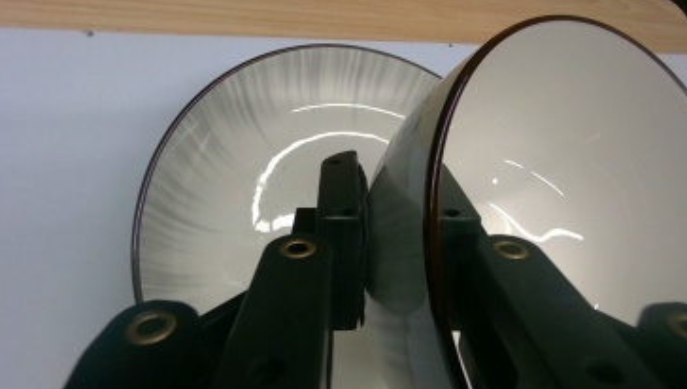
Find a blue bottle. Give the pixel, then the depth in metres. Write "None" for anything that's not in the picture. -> None
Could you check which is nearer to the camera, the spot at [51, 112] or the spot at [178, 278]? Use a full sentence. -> In the depth comparison of the spot at [51, 112] and the spot at [178, 278], the closer one is the spot at [178, 278].
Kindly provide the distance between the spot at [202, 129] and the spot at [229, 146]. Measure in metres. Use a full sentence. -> As the crow flies, the spot at [202, 129] to the spot at [229, 146] is 0.014 metres.
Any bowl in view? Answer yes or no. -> Yes
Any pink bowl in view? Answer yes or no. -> No
